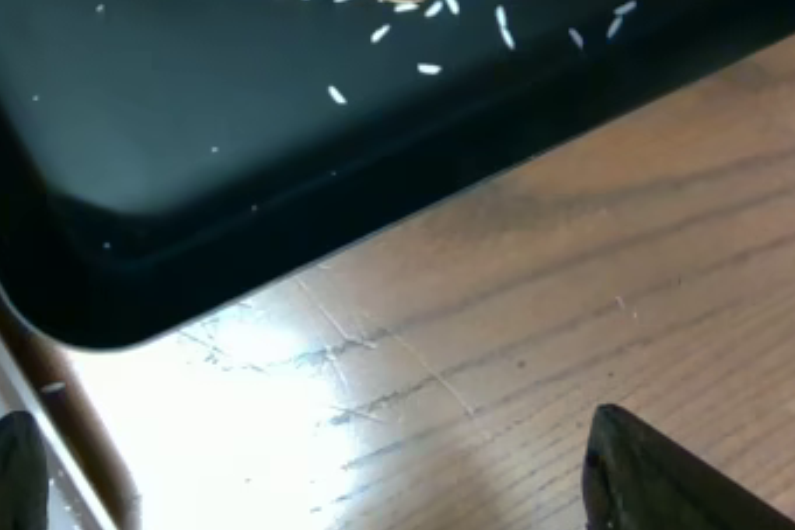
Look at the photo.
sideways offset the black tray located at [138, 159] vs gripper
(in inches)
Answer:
It comes to 1.9in left.
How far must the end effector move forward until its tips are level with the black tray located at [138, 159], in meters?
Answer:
Still 0.130m.
